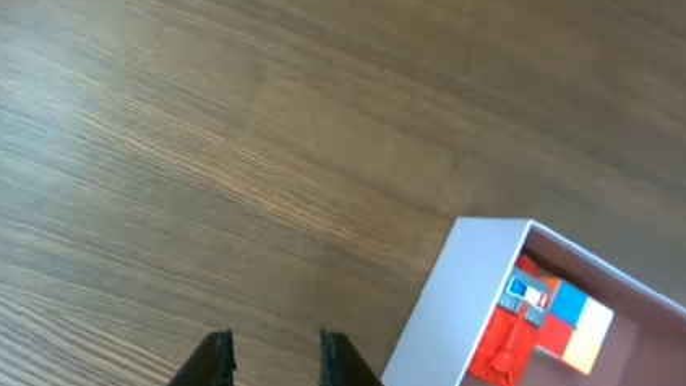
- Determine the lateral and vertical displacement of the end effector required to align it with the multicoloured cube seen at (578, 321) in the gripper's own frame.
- 20.8 cm to the right, 18.3 cm down
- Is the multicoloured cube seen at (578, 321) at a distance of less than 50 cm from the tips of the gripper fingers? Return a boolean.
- True
